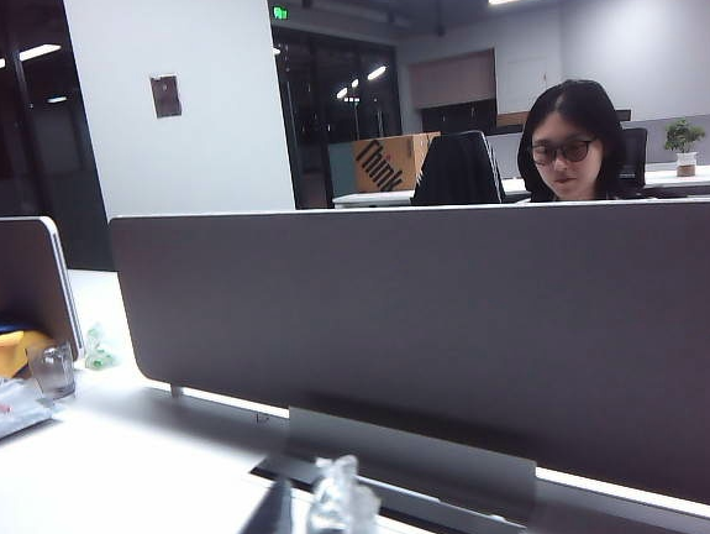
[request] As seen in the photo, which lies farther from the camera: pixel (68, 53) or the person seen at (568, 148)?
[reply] Pixel (68, 53).
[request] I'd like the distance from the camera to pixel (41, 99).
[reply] 127.4 inches.
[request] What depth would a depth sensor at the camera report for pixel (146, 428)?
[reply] 37.4 inches.
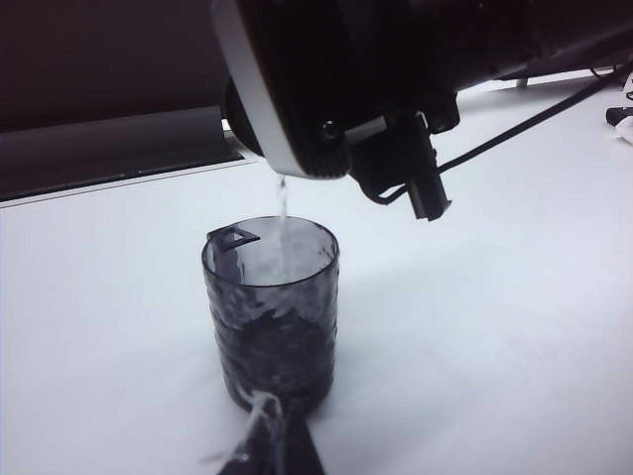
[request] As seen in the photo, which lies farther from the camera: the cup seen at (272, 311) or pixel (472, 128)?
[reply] Pixel (472, 128).
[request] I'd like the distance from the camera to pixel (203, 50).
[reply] 25.8 inches.
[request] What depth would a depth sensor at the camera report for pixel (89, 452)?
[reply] 9.9 inches.
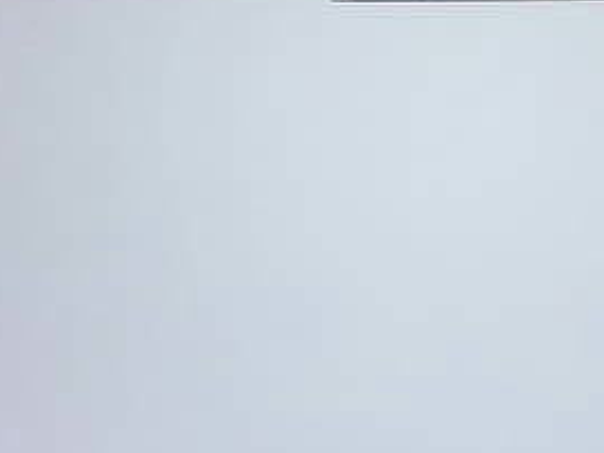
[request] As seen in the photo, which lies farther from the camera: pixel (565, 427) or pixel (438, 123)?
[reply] Pixel (438, 123).
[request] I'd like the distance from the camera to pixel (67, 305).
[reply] 15.0 inches.
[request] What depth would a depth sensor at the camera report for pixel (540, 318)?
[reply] 13.4 inches.
